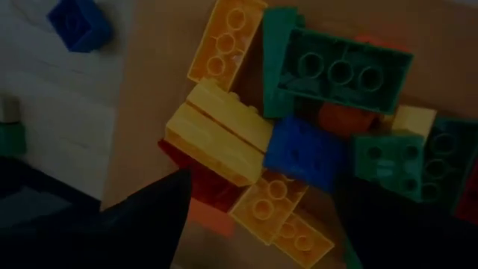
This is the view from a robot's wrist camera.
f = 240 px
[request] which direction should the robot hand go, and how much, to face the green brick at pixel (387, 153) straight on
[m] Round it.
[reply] right 0.07 m, up 0.00 m
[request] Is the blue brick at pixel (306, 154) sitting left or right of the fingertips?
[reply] right
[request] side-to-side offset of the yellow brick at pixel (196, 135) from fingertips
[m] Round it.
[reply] left 0.04 m
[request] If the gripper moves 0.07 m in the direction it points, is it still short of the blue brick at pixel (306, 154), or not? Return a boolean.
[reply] false
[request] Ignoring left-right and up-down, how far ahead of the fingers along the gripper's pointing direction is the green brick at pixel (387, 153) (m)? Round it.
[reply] 0.02 m
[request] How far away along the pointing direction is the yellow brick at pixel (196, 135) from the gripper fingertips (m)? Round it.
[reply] 0.04 m
